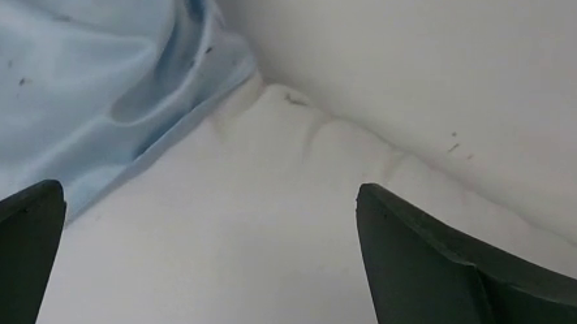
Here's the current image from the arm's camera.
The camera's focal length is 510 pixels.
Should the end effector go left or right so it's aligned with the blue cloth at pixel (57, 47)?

Looks like left.

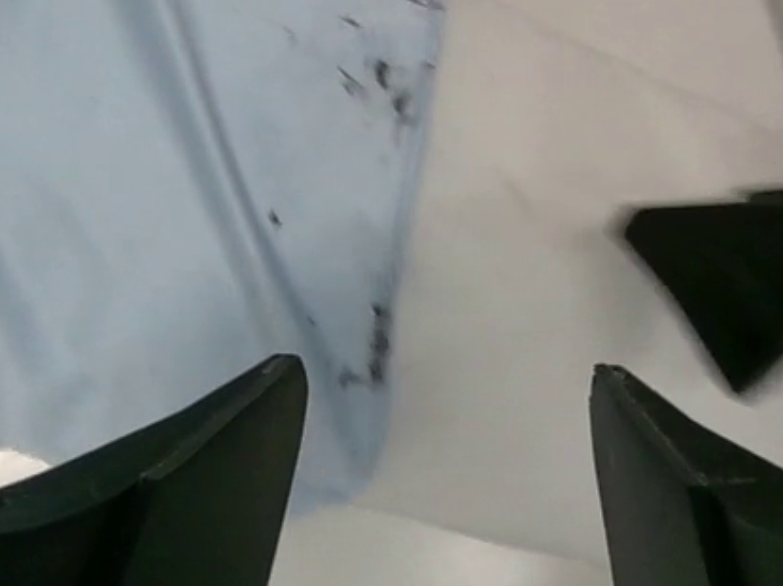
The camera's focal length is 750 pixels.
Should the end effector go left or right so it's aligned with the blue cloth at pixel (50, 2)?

Looks like left.

